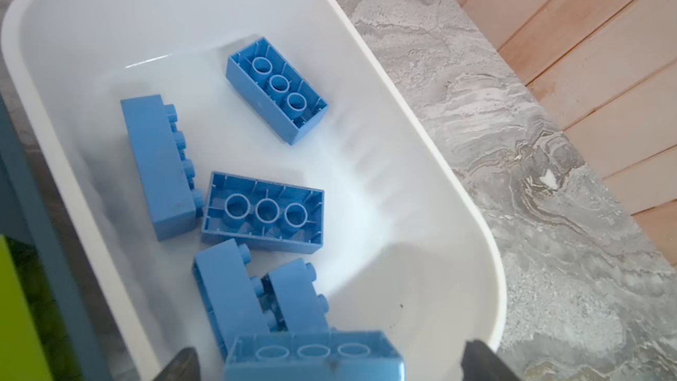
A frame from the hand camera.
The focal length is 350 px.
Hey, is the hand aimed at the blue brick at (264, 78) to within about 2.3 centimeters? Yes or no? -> No
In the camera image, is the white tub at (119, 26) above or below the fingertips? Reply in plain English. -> In the camera image, the white tub at (119, 26) is above the fingertips.
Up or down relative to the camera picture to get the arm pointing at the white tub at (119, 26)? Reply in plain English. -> Needs to go up.
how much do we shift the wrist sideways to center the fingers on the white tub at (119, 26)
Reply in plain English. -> Roughly 11.2 centimeters left for the white tub at (119, 26).
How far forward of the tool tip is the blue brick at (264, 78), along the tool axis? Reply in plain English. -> 15.3 centimeters more.
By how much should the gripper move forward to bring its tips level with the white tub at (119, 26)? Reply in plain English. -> Around 13.0 centimeters forward.
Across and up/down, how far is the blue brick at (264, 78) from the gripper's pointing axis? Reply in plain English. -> The in-plane displacement from the gripper axis to the blue brick at (264, 78) amounts to 4.3 centimeters left and 3.3 centimeters up.
